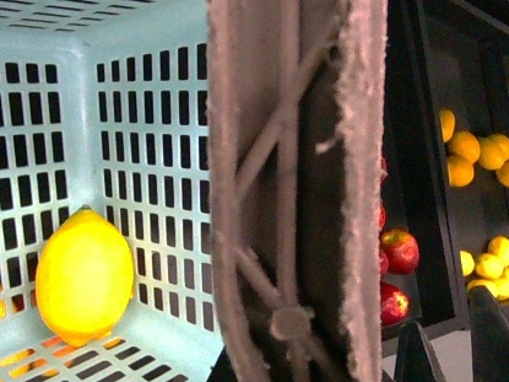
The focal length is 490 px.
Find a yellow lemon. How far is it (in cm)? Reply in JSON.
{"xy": [86, 275], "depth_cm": 32.1}
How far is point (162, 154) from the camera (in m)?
0.307
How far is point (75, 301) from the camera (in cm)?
32.0
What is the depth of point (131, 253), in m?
0.350
